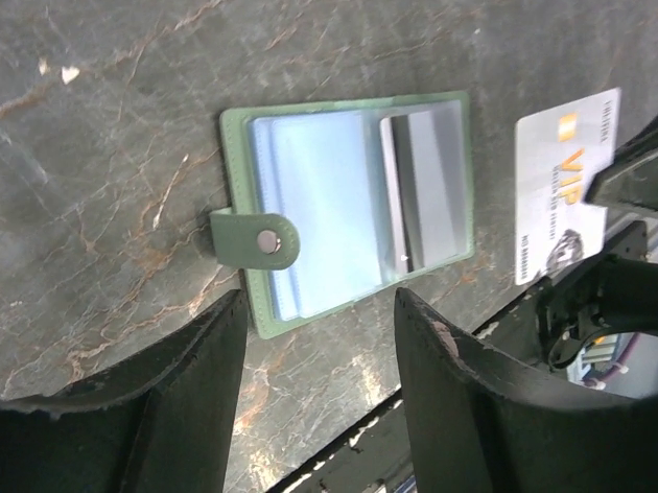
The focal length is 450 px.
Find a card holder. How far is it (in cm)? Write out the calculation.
Pixel: (306, 150)
Opposite edges: (334, 102), (350, 304)
Span in the image = √((350 - 334)² + (304 - 102)²) = 203 px
Physical span ≈ 10.1 cm
Distance = focal length · physical span / span in the image = 450 · 10.1 / 203 = 22.4 cm
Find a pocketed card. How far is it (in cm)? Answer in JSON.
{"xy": [565, 137], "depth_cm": 19.6}
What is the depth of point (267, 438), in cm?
22.6
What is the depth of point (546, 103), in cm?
33.8
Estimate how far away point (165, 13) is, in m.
0.17
